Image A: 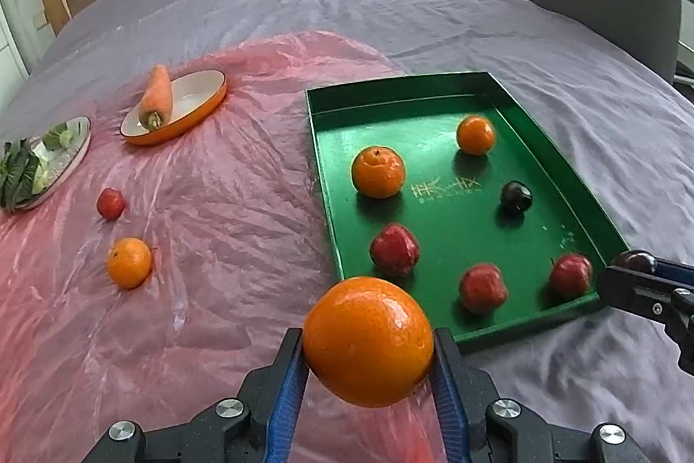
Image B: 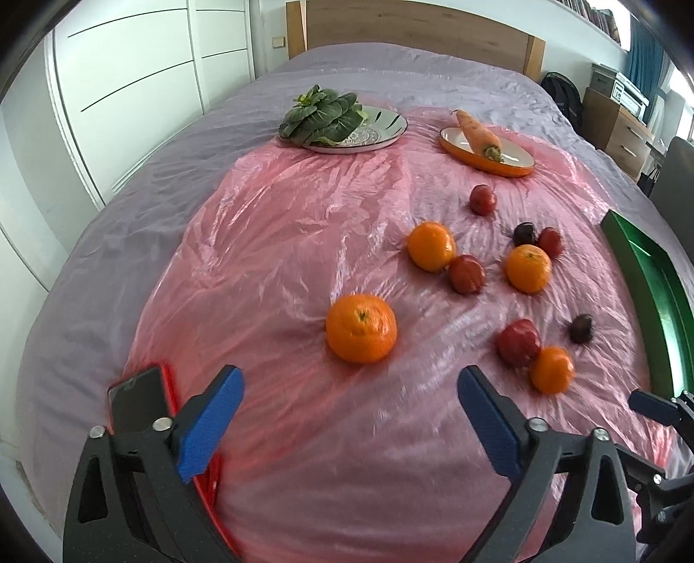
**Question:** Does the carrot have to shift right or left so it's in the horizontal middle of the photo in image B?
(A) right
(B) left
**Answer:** B

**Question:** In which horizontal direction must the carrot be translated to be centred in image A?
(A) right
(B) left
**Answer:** A

